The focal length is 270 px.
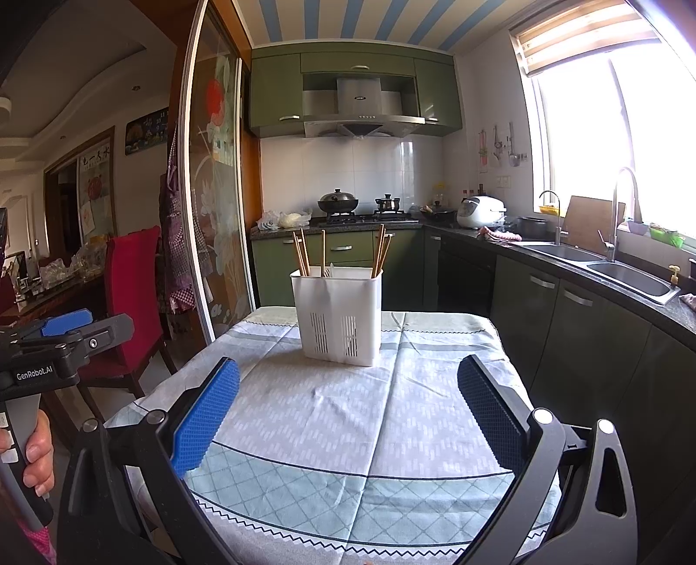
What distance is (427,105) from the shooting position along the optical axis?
176.6 cm

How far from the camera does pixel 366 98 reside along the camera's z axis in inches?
70.38

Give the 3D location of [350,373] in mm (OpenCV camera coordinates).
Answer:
(8, 143, 429)

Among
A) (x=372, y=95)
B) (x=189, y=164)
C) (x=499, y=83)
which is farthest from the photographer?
(x=372, y=95)

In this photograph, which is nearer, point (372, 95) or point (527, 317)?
point (527, 317)

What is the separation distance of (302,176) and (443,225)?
128.7 cm

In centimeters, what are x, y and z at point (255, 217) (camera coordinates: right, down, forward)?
(-73.5, -56.5, 205.5)

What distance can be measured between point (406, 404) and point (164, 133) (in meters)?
2.972

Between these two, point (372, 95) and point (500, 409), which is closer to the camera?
point (500, 409)

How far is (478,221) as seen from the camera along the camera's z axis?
1488 millimetres

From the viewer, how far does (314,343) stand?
0.464m

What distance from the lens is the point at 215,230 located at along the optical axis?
122.2 centimetres

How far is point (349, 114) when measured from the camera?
5.962 feet

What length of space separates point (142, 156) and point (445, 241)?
297.4cm

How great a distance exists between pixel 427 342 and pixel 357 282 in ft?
0.708

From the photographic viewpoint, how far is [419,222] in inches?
76.86

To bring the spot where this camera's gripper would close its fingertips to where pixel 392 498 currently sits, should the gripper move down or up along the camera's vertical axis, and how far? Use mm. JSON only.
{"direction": "down", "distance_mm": 180}

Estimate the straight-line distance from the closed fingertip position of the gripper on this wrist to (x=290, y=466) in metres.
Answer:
0.221

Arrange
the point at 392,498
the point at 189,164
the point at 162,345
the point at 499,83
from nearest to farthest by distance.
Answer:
1. the point at 392,498
2. the point at 189,164
3. the point at 162,345
4. the point at 499,83

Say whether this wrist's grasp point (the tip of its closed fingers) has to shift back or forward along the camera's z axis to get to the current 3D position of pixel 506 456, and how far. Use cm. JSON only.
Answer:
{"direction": "back", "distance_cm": 6.6}

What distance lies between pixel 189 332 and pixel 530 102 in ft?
10.279

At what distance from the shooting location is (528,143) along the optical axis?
125.5cm

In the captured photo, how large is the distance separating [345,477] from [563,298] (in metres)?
0.873

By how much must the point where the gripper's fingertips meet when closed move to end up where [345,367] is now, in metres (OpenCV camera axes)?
(-0.001, 0.102, 0.317)

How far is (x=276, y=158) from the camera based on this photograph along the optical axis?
7.055ft

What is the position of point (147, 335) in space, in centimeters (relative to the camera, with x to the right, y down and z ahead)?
(-96.6, 23.4, 102.9)

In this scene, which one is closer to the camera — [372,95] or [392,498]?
[392,498]
